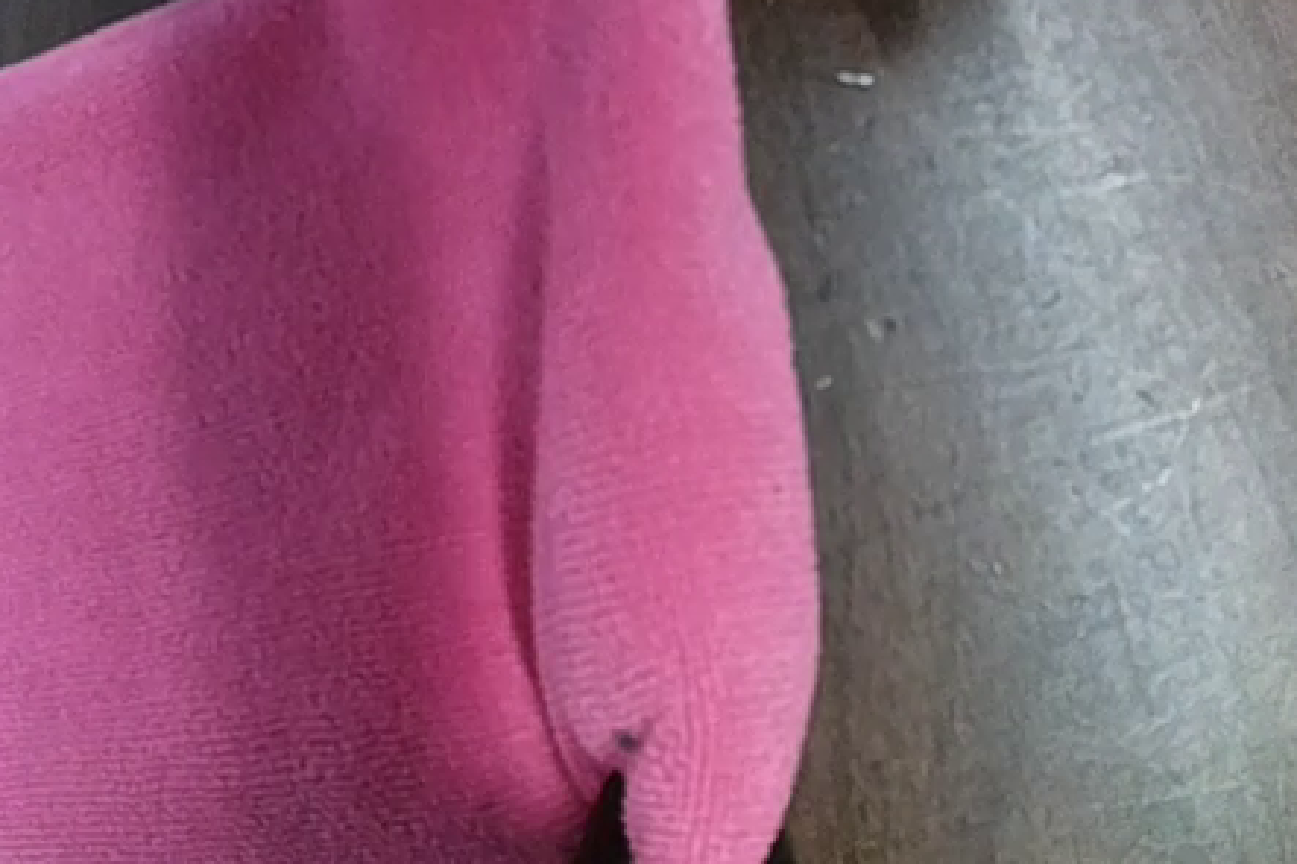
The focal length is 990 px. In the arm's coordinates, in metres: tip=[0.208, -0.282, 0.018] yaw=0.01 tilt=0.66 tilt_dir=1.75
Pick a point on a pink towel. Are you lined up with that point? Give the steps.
Pink towel: pixel (262, 467)
Going straight down, the gripper lands at: (699, 791)
Offset right in the image ≈ -0.049 m
Offset up in the image ≈ 0.036 m
Image right, in the arm's axes = (cos(yaw), sin(yaw)) = (cos(0.01), sin(0.01)) = (1.000, 0.010)
Image up, in the arm's axes = (-sin(yaw), cos(yaw)) = (-0.010, 1.000)
Move = offset right · image right + offset up · image up = -0.049 · (1.000, 0.010) + 0.036 · (-0.010, 1.000) = (-0.049, 0.036) m
New position = tip + move = (0.208, -0.282) + (-0.049, 0.036) = (0.159, -0.246) m
Distance to move = √((-0.049)² + 0.036²) = 0.061 m
Lined up (within 0.02 m)? 0.061 ≥ 0.02, so no
